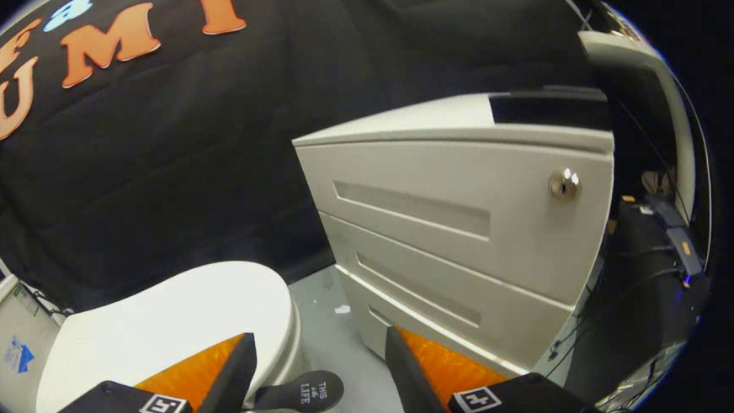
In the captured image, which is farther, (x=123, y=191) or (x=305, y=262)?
(x=305, y=262)

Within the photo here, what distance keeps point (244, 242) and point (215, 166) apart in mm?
400

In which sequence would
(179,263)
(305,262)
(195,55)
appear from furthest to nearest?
(305,262) > (179,263) > (195,55)

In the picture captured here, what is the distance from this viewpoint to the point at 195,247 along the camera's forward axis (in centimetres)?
94.9

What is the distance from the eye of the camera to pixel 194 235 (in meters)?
0.932

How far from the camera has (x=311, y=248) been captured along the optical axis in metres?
1.292

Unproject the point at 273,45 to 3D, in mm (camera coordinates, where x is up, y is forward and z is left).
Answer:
(750, 844, 326)

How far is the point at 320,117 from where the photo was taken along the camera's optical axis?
1.055m

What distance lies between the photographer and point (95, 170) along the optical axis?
1.968 ft

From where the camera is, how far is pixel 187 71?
703mm

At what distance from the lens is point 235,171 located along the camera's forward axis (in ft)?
3.114

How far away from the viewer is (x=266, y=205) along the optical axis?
1.072m

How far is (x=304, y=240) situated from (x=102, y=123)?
108.4cm

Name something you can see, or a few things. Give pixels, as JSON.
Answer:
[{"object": "pale cabinet", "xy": [463, 218]}, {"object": "small dark paddle-shaped tag", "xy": [303, 393]}, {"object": "white tank", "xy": [0, 340]}, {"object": "floor", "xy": [328, 310]}, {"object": "white lid", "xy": [177, 327]}, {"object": "small round lock", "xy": [564, 184]}]

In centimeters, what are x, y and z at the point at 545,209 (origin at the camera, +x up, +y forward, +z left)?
(0.1, 14.8, -11.8)

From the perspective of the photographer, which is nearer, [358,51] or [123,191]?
[123,191]

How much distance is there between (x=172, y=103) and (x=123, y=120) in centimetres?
20.4

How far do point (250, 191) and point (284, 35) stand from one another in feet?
2.526
